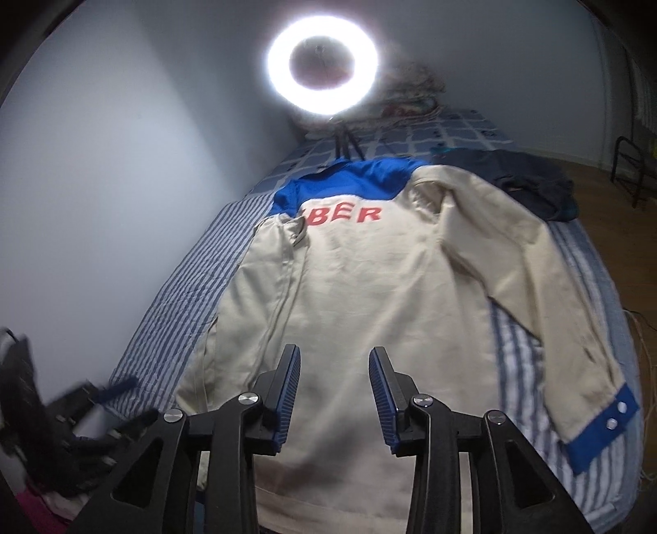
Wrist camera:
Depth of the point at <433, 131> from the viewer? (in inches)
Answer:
33.4
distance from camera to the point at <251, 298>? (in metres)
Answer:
0.403
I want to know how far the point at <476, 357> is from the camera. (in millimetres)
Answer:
247
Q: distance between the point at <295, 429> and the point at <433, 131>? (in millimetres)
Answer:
1112
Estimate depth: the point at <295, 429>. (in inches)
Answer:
10.2
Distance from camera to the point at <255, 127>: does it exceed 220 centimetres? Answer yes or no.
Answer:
No.
